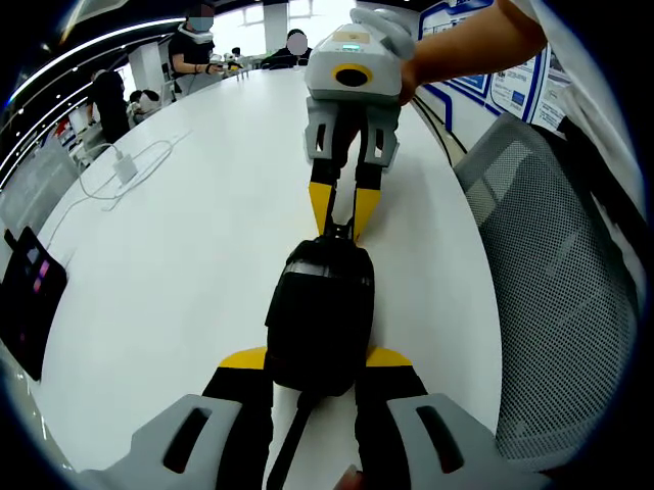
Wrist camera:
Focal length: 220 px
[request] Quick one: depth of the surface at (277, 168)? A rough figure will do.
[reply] 28 cm
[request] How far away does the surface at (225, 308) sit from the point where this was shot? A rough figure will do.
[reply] 16 cm
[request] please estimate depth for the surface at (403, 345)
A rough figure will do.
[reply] 15 cm
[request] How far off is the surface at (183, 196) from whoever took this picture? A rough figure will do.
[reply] 25 cm
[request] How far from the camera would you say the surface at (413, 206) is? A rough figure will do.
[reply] 24 cm
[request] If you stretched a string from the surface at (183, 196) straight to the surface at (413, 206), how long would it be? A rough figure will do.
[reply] 30 cm
